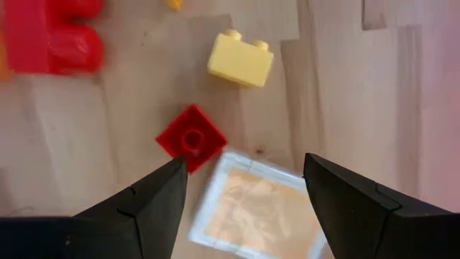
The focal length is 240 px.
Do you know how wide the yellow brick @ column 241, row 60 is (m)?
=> 0.022 m
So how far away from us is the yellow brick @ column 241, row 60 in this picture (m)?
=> 0.126 m
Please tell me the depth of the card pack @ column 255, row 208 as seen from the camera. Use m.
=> 0.155 m
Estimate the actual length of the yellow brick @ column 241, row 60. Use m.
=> 0.033 m
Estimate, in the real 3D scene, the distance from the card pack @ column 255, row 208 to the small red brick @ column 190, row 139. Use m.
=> 0.063 m
